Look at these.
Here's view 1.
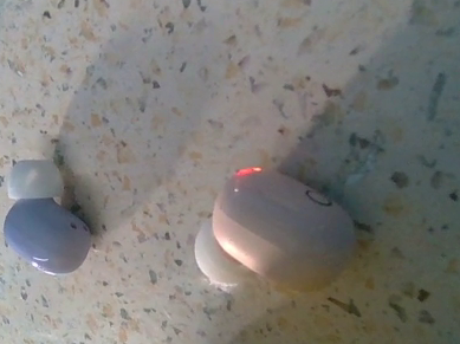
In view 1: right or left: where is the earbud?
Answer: Left.
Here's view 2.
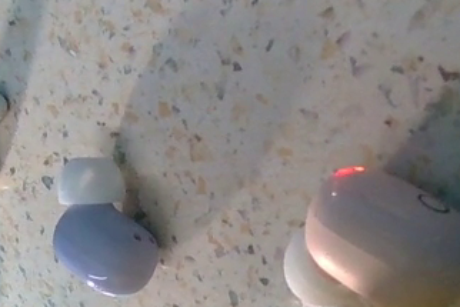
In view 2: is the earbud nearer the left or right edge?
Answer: Left.
